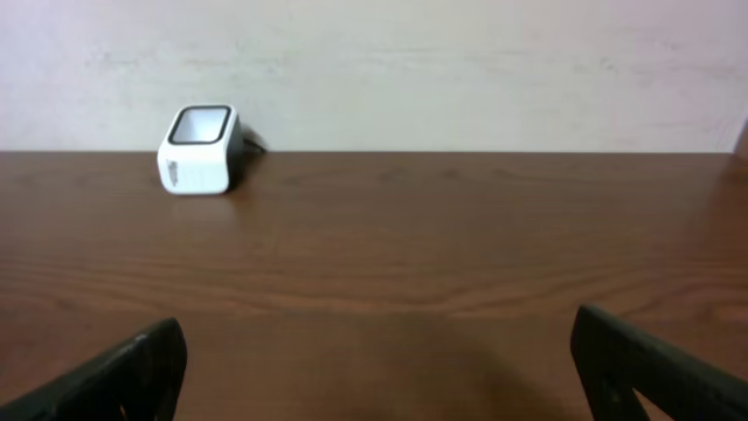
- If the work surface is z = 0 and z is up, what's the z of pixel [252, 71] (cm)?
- Approximately 12.5 cm
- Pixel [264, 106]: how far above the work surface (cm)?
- Approximately 7.4 cm
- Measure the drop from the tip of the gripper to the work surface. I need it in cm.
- Approximately 15.9 cm
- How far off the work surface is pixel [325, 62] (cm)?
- Approximately 13.6 cm
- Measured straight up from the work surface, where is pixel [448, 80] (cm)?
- Approximately 11.0 cm
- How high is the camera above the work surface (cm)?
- Approximately 23.8 cm
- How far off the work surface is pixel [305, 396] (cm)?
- Approximately 0.0 cm
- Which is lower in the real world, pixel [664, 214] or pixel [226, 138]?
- Pixel [664, 214]
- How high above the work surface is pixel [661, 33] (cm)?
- Approximately 16.9 cm
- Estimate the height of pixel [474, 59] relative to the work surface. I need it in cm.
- Approximately 13.8 cm
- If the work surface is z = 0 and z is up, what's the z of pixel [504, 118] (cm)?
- Approximately 5.3 cm
